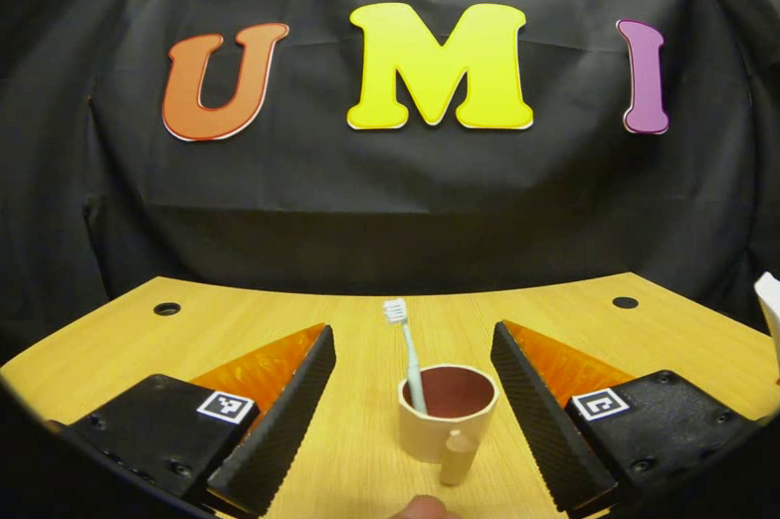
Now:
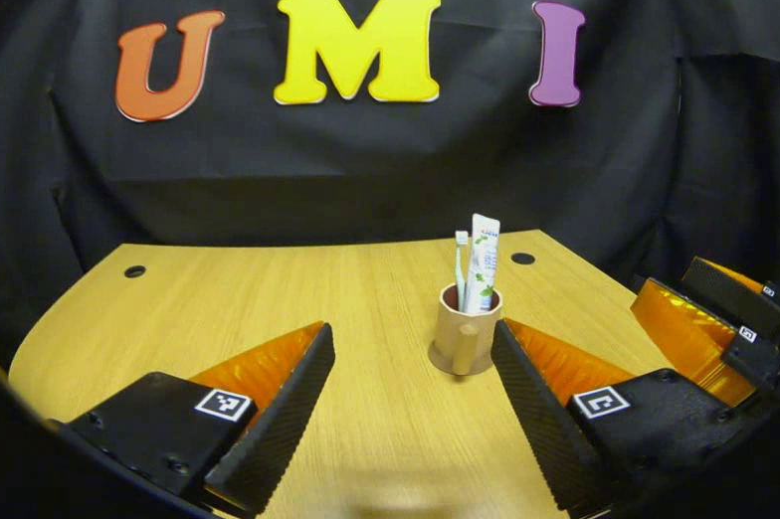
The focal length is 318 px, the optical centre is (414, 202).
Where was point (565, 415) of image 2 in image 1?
on the gripper
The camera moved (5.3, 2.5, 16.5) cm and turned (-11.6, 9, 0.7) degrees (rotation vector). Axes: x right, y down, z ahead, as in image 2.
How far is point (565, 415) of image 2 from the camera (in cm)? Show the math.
Match in image 1: it moves with the camera, so can't triangulate
Depth by eye ≈ 6.2 cm
